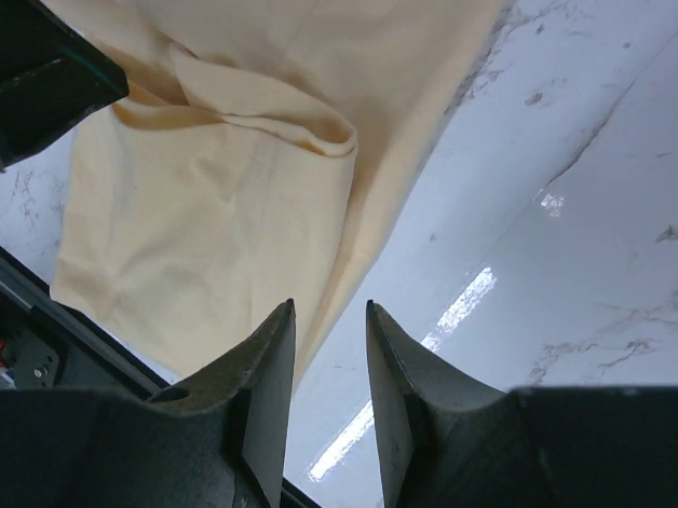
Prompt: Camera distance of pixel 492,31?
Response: Roughly 18.5 centimeters

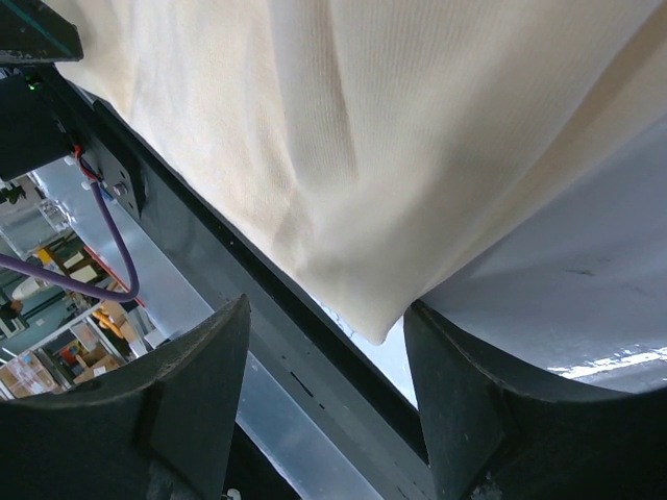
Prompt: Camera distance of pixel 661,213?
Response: Roughly 7.6 centimeters

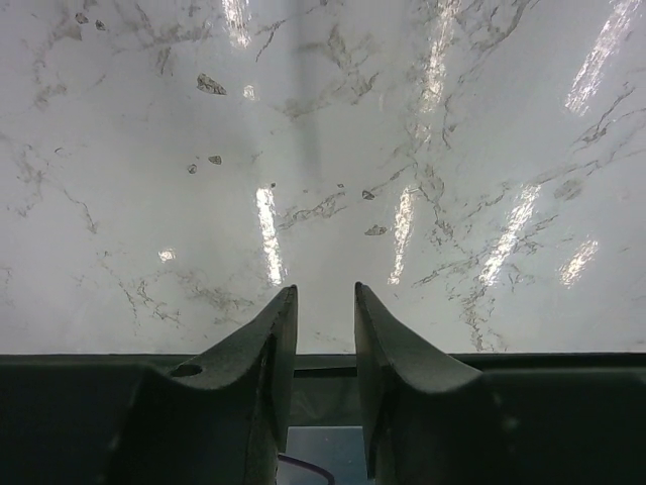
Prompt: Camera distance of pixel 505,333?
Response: Roughly 28.8 centimeters

